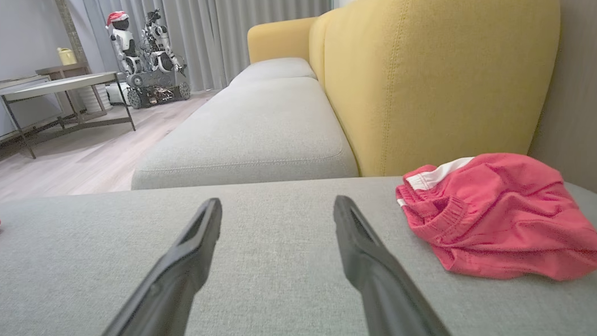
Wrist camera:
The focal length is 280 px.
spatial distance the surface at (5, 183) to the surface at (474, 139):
225.9 cm
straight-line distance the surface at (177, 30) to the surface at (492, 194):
398.5 cm
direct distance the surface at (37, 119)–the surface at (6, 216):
245.3 cm
